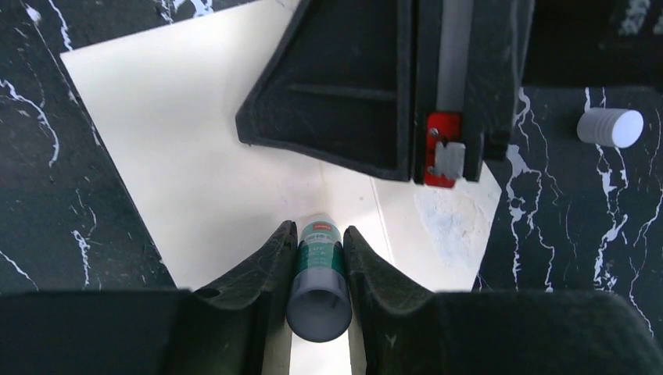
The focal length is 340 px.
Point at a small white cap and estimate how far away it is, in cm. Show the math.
Location: (611, 126)
Opposite edges: (608, 146), (612, 108)
Apparent size = √((612 - 608)² + (146 - 108)²) = 38 px
Real size ≈ 2.0 cm
Distance from the camera = focal length × real size / apparent size = 340 × 2.0 / 38 = 17.9 cm
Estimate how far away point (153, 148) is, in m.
0.15
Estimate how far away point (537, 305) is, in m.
0.03
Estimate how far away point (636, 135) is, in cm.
17.8
